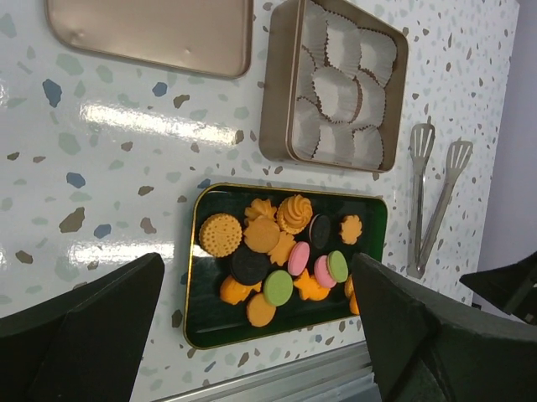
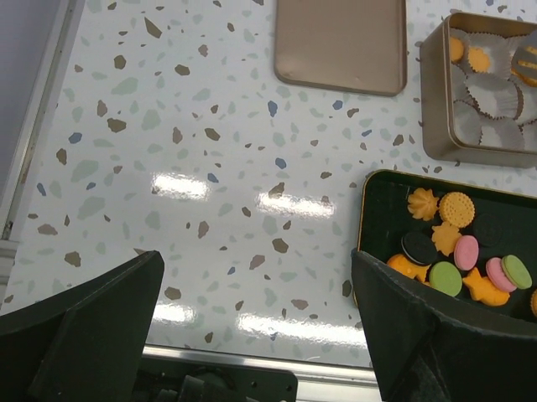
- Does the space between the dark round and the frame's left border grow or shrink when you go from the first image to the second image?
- grow
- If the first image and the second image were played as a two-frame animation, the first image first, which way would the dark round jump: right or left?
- right
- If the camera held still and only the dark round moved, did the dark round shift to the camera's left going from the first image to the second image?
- no
